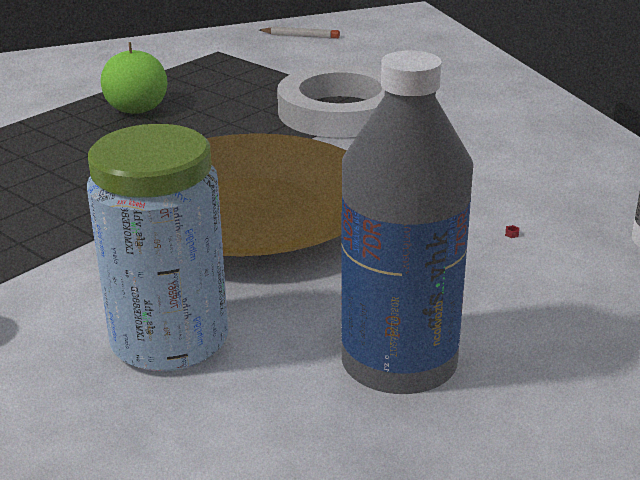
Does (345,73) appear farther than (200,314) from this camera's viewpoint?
Yes

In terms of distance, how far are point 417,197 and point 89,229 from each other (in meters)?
0.316

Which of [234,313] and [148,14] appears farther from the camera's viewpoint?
[148,14]

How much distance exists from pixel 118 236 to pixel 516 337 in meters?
0.249

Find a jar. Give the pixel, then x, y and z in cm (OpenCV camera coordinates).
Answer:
(158, 245), at (-8.7, 0.3, 52.2)

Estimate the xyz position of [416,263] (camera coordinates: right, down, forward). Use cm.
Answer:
(5.0, 1.2, 50.8)

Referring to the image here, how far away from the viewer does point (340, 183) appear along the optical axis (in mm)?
749

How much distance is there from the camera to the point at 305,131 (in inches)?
33.85

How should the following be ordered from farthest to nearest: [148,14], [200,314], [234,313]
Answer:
[148,14] > [234,313] > [200,314]

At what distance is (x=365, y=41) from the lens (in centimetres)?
107.5

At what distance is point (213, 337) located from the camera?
0.572m

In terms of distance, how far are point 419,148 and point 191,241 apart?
136 millimetres

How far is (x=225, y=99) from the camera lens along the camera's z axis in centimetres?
93.0

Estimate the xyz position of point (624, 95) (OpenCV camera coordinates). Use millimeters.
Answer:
(1002, -475, 3201)

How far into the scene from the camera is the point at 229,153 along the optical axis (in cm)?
79.0

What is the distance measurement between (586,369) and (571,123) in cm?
36.3

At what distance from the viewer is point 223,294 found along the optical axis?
1.886 ft

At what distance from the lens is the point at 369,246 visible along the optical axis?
0.511 metres
